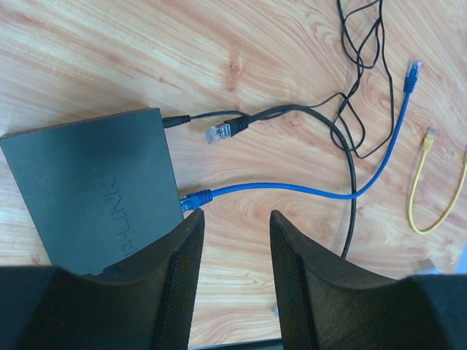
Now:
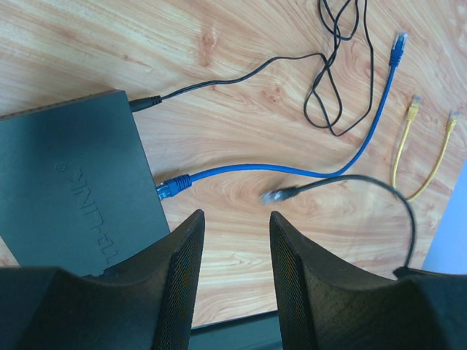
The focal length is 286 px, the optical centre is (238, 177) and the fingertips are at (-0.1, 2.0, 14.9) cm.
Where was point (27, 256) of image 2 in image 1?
[60, 256]
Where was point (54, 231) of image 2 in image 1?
[85, 234]
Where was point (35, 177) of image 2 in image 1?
[74, 181]
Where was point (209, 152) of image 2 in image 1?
[230, 170]
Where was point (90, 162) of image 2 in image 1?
[123, 171]
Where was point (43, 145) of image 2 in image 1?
[84, 153]
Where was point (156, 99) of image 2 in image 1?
[186, 118]
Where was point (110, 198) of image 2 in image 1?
[138, 206]
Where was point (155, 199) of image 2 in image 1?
[178, 211]
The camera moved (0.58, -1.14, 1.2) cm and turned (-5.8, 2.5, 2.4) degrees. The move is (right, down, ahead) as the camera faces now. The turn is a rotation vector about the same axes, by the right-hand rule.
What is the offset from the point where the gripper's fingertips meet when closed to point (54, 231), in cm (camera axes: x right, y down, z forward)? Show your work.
Same point in image 1: (85, 234)
Lens distortion: small
Corrected for the turn = (85, 234) rotated by (5.8, -2.5, -2.4) degrees = (73, 212)
Disparity in x = 73 − 54 = 19 px
Pixels from centre = 73 − 238 = -165 px
Depth = (focal length × move right − pixels from centre × move ahead) ÷ disparity = (286 × 0.58 − (-165) × 1.2) ÷ 19 = (165.88 − (-198)) ÷ 19 = 363.88 ÷ 19 = 19.2 cm
Right of the camera ≈ -12.5 cm
Down from the camera ≈ 3.7 cm
From the fingertips = (right, down, depth) − fingertips = (-12.5, 3.7, 19.2) − (-0.1, 2.0, 14.9) = (-12.4, 1.7, 4.3) cm
If I closed now, would that point be between the fingertips? no
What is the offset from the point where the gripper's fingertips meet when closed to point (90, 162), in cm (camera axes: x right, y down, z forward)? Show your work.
Same point in image 1: (123, 171)
Lens distortion: small
Corrected for the turn = (123, 171) rotated by (5.8, -2.5, -2.4) degrees = (107, 147)
Disparity in x = 107 − 90 = 17 px
Pixels from centre = 107 − 238 = -131 px
Depth = (focal length × move right − pixels from centre × move ahead) ÷ disparity = (286 × 0.58 − (-131) × 1.2) ÷ 17 = (165.88 − (-157.2)) ÷ 17 = 323.08 ÷ 17 = 19.0 cm
Right of the camera = (x − centre x) × depth ÷ focal length = (90 − 238) × 19.0 ÷ 286 = -9.8 cm
Down from the camera = (y − centre y) × depth ÷ focal length = (162 − 177) × 19.0 ÷ 286 = -1.0 cm
From the fingertips = (right, down, depth) − fingertips = (-9.8, -1.0, 19.0) − (-0.1, 2.0, 14.9) = (-9.7, -3.0, 4.1) cm
If I closed now, would that point be between the fingertips? no
